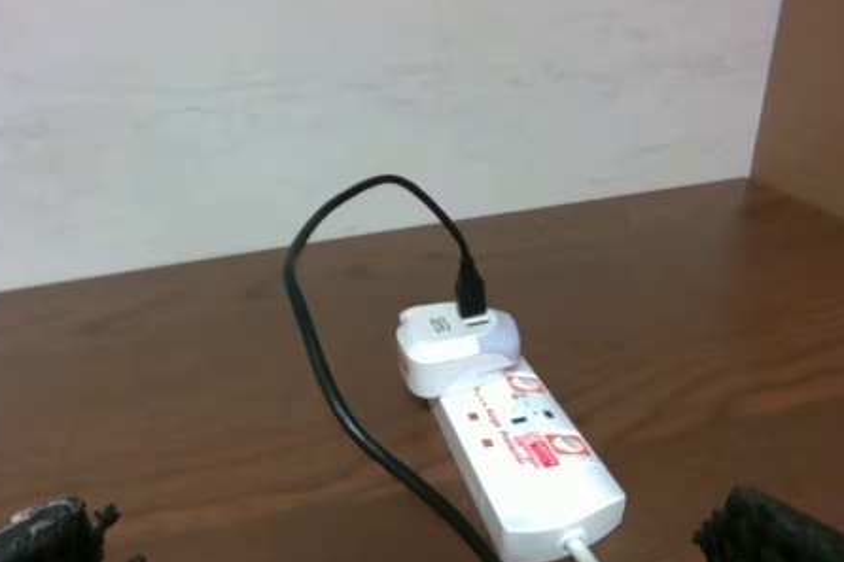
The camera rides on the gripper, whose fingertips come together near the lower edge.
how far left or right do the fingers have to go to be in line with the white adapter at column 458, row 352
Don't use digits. Four centimetres to the right
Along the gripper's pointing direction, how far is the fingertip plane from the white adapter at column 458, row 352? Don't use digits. Twenty-three centimetres
